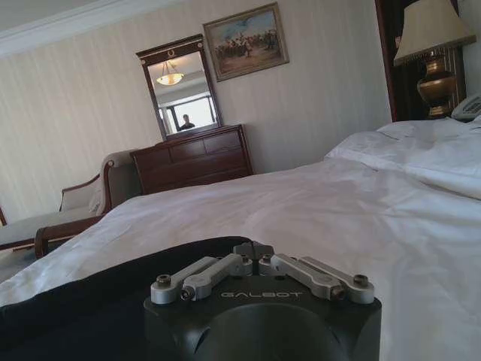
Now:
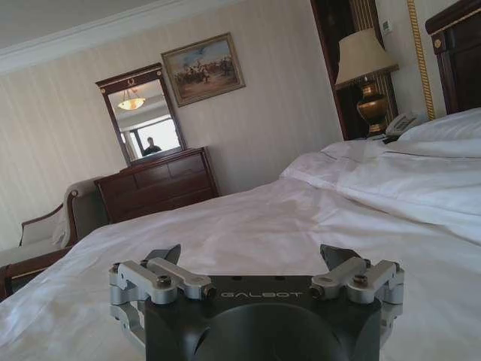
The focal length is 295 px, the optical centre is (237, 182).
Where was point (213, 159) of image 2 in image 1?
[249, 137]
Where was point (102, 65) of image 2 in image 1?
[143, 35]
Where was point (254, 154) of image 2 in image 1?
[293, 135]
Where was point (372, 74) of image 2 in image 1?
[441, 47]
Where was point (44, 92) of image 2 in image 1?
[86, 62]
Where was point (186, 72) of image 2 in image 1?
[227, 45]
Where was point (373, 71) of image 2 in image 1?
[445, 42]
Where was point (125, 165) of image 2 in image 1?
[161, 139]
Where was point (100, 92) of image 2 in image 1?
[140, 63]
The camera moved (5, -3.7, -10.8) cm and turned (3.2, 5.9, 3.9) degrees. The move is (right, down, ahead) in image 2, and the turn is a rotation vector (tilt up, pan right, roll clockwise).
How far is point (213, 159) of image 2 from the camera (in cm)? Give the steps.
Match in image 1: (249, 137)
Lens distortion: small
Without the rotation = (249, 137) rotated by (-3.2, -5.9, -3.9) degrees = (216, 154)
Parallax in y = 154 - 159 = -5 px, too small to triangulate
Estimated depth ≈ 339.6 cm
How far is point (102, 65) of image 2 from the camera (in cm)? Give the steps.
Match in image 1: (143, 35)
Lens distortion: small
Without the rotation = (143, 35) rotated by (-3.2, -5.9, -3.9) degrees = (102, 57)
Parallax in y = 57 - 65 = -8 px, too small to triangulate
Estimated depth ≈ 320.8 cm
